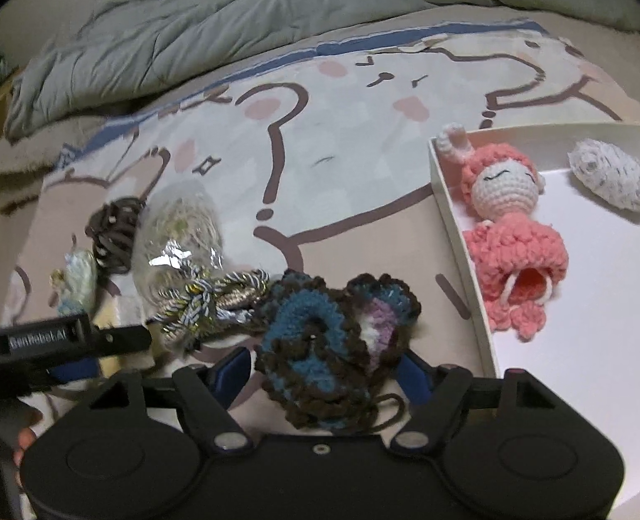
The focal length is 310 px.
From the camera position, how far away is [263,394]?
17.7 cm

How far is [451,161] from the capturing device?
17.8cm

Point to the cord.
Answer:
(218, 299)

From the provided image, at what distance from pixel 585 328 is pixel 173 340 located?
10.74 inches

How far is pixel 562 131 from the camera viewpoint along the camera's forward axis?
6.66 inches

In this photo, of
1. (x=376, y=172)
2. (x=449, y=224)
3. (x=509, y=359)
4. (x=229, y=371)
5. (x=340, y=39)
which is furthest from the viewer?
(x=340, y=39)

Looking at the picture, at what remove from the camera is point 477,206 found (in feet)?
0.579

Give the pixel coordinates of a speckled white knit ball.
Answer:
(608,180)

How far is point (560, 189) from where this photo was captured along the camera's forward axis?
18.8cm

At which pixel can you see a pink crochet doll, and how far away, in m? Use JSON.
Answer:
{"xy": [513, 236], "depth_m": 0.139}

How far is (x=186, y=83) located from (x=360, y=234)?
53.5 cm

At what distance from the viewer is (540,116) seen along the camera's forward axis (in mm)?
226

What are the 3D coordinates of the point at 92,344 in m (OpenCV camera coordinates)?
(-0.122, 0.044, 0.128)

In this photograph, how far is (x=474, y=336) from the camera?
164 mm

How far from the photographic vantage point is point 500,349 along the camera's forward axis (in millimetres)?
155

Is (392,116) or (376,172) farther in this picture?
(392,116)

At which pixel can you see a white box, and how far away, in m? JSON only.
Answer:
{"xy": [454, 220], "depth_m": 0.155}

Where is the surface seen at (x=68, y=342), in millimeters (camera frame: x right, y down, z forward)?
(-131, 41, 117)

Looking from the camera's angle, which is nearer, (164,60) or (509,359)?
(509,359)

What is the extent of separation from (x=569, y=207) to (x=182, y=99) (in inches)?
20.96
